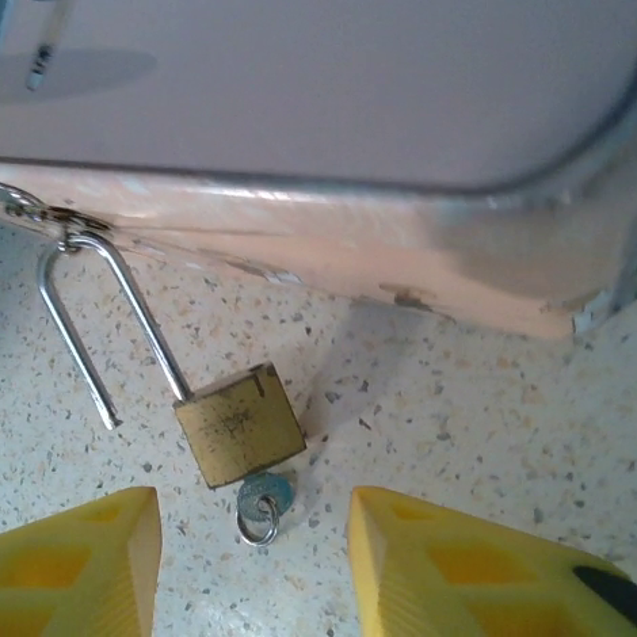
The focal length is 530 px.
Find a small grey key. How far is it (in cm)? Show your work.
Pixel: (262, 489)
Edge pixels: (237, 496), (293, 496)
Apparent span = 293 - 237 = 56 px
Actual span ≈ 1.6 cm
Depth = focal length * actual span / apparent span = 530 * 1.6 / 56 = 15.1 cm
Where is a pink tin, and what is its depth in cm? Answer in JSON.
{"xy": [325, 81], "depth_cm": 7.3}
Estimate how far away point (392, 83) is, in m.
0.067
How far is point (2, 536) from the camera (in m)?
0.073
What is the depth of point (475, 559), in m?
0.072
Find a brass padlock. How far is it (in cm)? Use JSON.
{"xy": [240, 424], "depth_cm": 14.0}
